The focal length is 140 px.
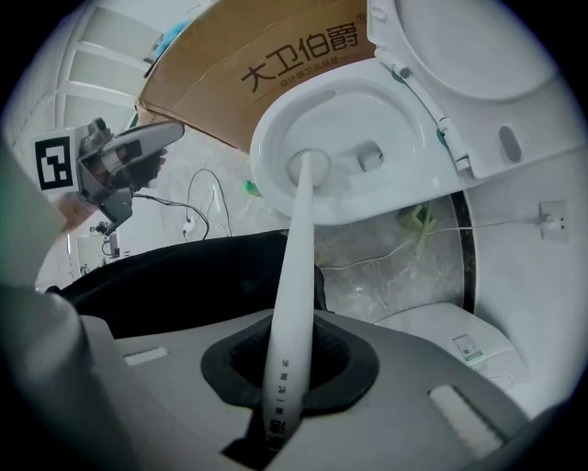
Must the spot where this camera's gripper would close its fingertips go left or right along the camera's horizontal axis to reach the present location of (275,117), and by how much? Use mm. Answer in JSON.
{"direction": "left", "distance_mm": 36}

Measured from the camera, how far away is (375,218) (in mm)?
547

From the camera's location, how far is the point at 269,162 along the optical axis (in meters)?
0.304

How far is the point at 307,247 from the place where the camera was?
0.355 feet

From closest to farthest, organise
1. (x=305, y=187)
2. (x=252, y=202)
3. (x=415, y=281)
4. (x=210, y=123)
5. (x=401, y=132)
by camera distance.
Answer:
(x=305, y=187), (x=401, y=132), (x=210, y=123), (x=415, y=281), (x=252, y=202)

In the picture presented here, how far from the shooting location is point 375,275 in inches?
22.27

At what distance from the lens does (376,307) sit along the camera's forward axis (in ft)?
1.870

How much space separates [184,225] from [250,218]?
2.678 ft

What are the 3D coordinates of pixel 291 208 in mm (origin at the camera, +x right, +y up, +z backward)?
(-3, 62, -277)

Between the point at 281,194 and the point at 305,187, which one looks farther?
the point at 281,194

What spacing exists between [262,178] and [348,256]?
0.496 metres

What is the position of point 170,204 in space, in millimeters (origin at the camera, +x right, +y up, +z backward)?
(-1379, 389, -1246)

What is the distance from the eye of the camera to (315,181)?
307 mm

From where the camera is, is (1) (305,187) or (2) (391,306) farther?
(2) (391,306)

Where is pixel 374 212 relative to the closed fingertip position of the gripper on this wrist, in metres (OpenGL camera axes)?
(0.145, 0.098, -0.110)

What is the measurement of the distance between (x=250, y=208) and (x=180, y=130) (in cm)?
68.6

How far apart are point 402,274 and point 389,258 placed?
10.0cm

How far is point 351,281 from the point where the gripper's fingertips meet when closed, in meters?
0.595

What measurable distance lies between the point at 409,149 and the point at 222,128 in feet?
1.866

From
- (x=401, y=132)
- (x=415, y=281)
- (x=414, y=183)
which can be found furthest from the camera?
(x=415, y=281)

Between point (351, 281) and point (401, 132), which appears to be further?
point (351, 281)

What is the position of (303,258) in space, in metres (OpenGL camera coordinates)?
(0.008, -0.015, -0.102)

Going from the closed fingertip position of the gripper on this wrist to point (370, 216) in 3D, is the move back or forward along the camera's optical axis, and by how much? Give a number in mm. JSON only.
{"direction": "forward", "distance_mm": 114}

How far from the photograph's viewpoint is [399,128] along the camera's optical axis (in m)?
0.228

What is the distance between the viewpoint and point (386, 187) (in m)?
0.207

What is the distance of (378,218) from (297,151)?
431 mm

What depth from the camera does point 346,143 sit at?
1.185ft
